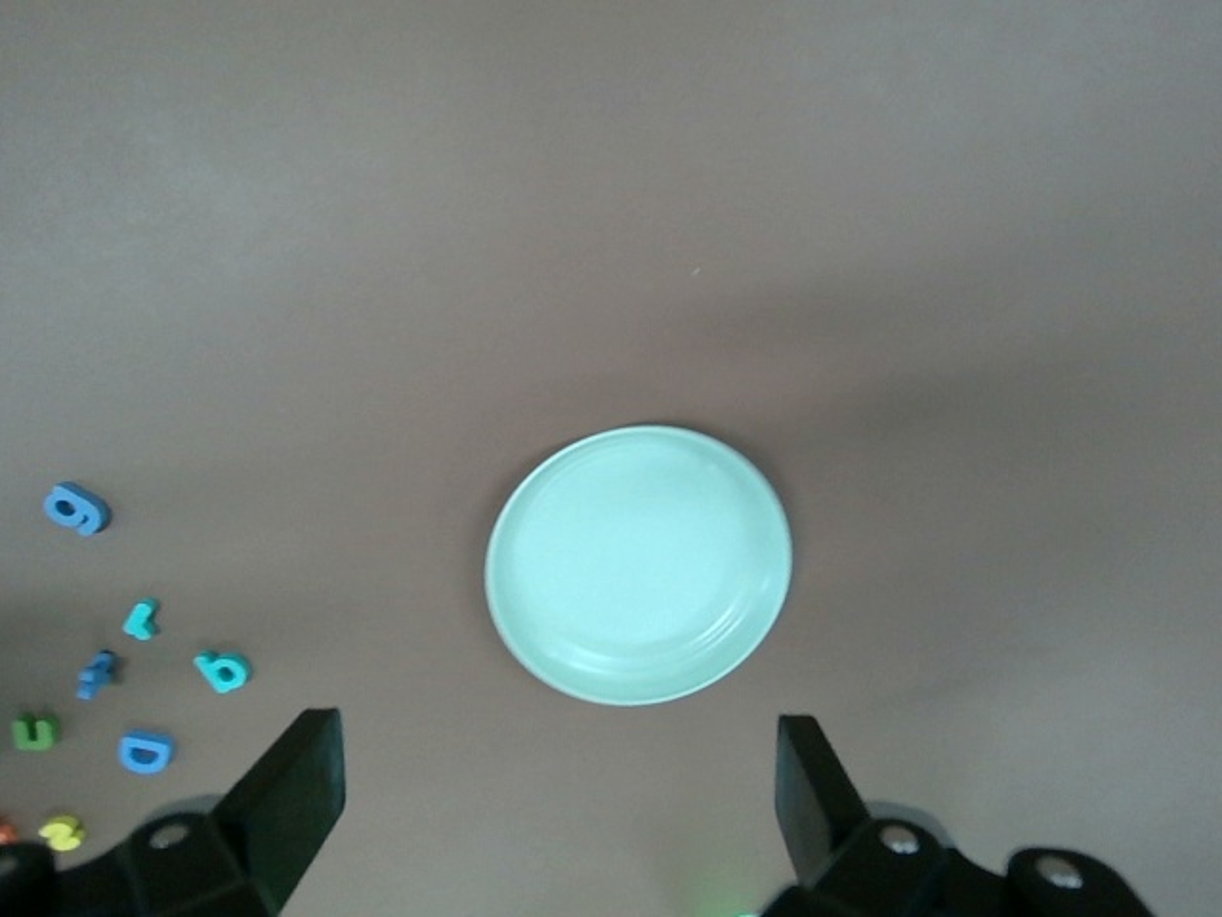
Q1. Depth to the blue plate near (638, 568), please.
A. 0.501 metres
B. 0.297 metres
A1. A

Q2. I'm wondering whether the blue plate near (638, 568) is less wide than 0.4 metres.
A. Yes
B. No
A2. A

